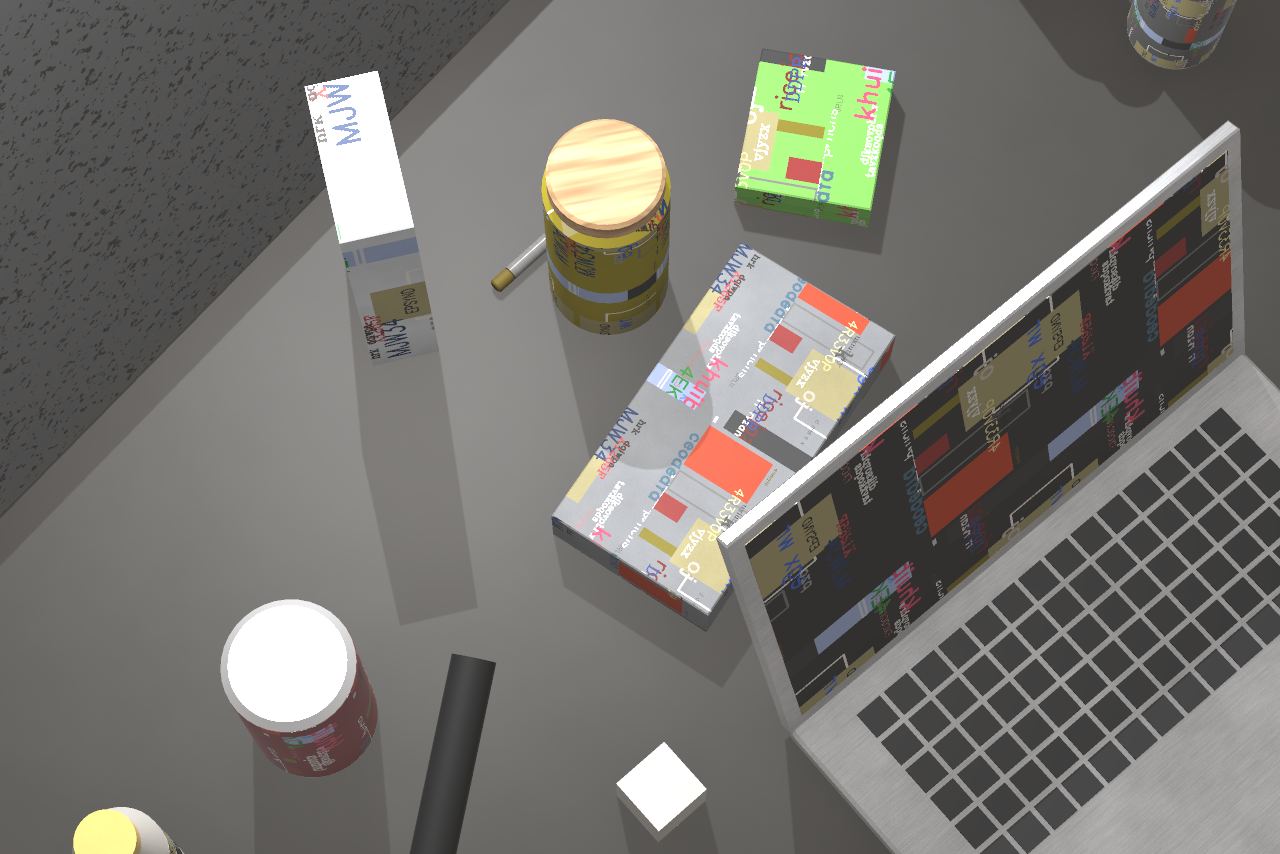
Input: Work out how far point (x=835, y=702) is from the camera's viewpoint. Give it in feet. Roughly is fine. Leave out the unit.
Output: 5
Input: Next, the distance between the can @ (x=299, y=687) and the box @ (x=720, y=430). Give it in feet. Roughly is fine. Leave out the unit.
Output: 1
Input: depth from camera for the box @ (x=720, y=430)
Give it in feet. Roughly is fine. Leave out the unit.
Output: 5
Input: What's the as-the-crow-flies distance from point (x=295, y=79) to point (x=835, y=702) in feet? Roughly is fine. Leave out the unit.
Output: 3
Input: 2.1 feet: is the cube @ (x=661, y=791) farther than that from the camera?
Output: yes
Input: Range to the can @ (x=299, y=687) in feet? Roughly is fine. Leave out the unit.
Output: 4
